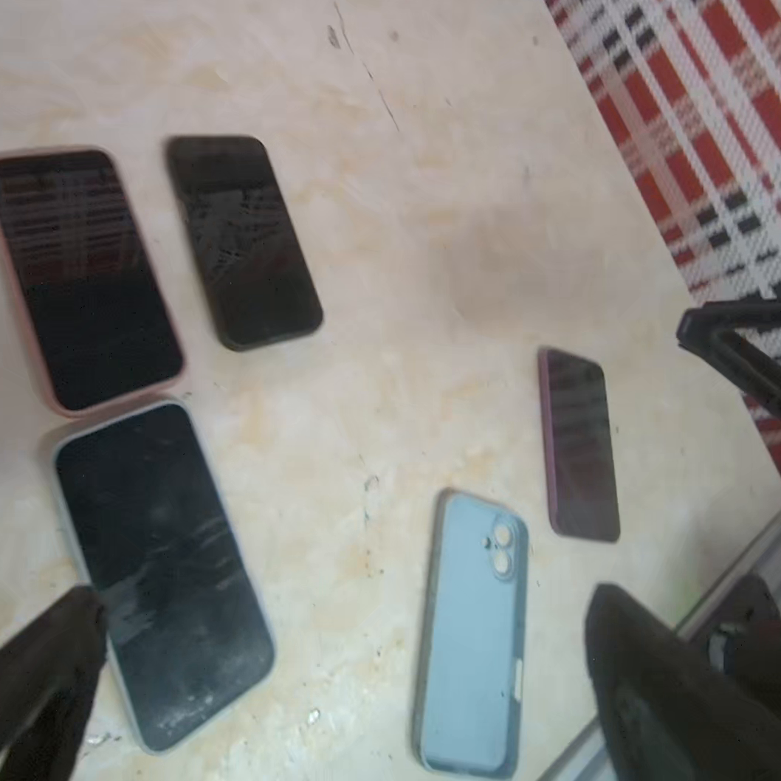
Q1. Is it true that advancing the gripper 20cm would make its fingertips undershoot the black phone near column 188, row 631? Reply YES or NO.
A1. NO

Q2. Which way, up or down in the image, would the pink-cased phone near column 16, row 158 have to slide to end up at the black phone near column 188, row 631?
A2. down

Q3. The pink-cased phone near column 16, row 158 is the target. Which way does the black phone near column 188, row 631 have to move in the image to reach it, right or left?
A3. left

